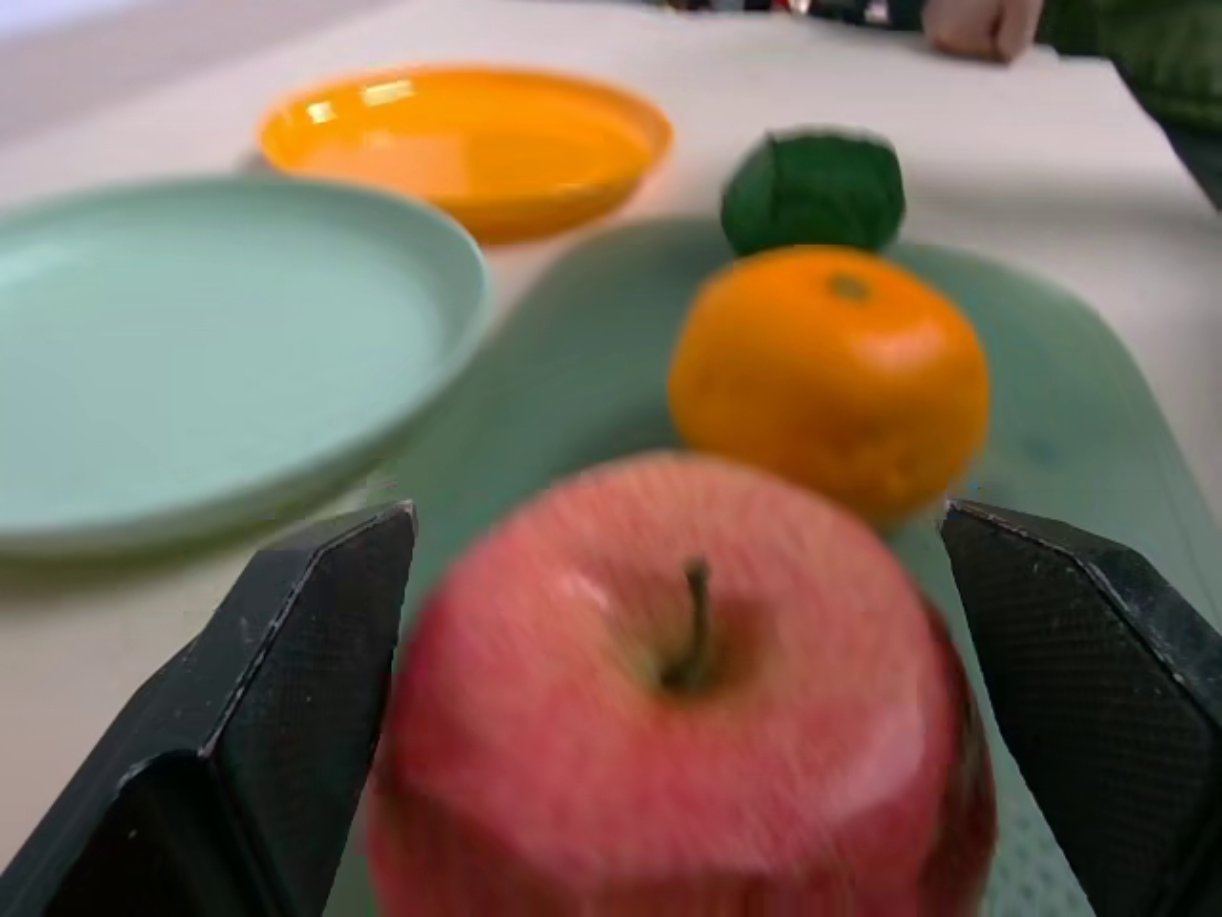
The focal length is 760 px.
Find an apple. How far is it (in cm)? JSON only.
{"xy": [680, 746], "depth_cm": 7.1}
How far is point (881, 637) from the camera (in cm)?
8.0
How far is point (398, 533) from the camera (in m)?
0.094
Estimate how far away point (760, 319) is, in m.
0.160
